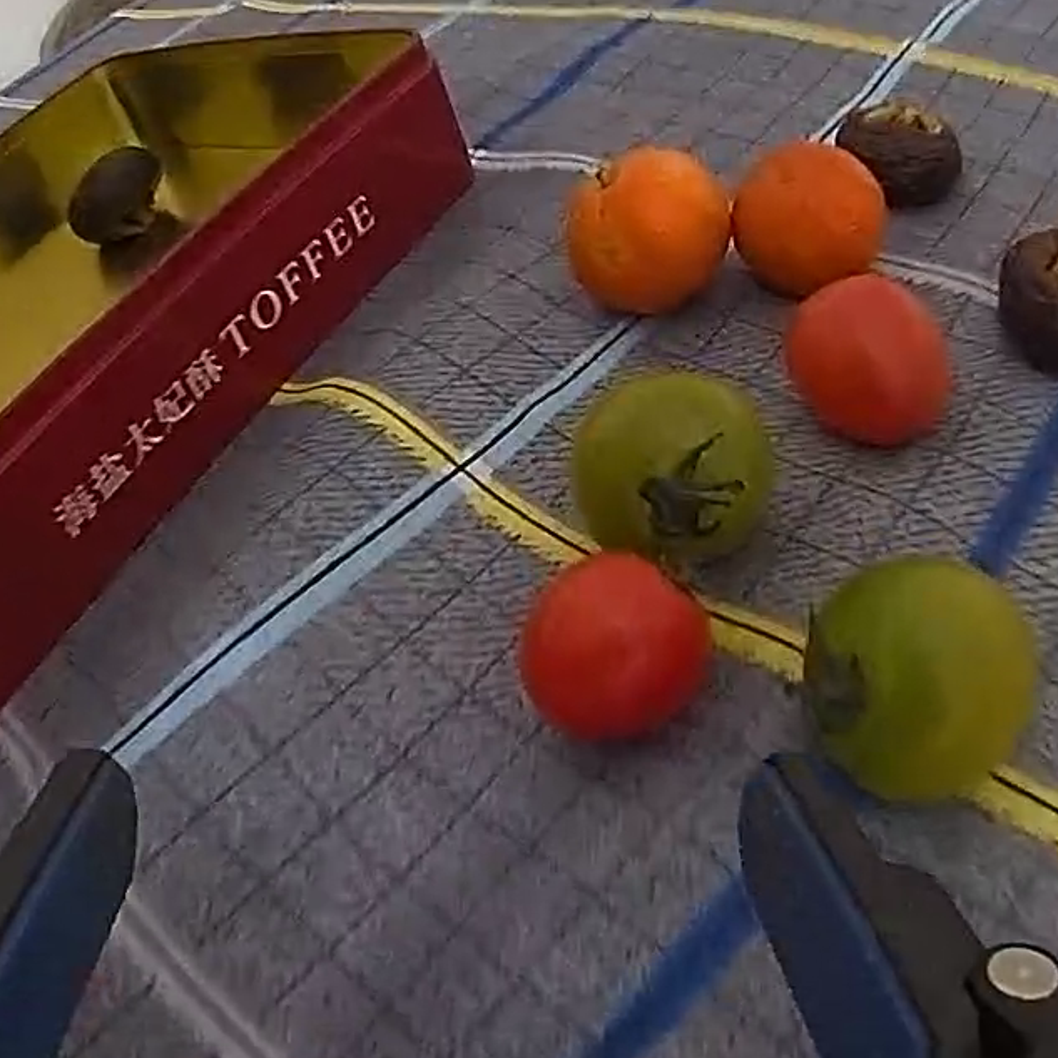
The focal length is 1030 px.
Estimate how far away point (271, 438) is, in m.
0.250
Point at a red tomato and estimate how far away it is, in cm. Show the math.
Location: (612, 656)
Edge pixels: (544, 717), (677, 584)
Span in the image = √((677 − 544)² + (717 − 584)²) = 188 px
Real span ≈ 3.0 cm
Depth = focal length × real span ÷ span in the image = 1030 × 3.0 ÷ 188 = 16.4 cm
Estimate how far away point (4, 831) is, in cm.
19.4
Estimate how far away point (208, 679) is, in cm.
20.2
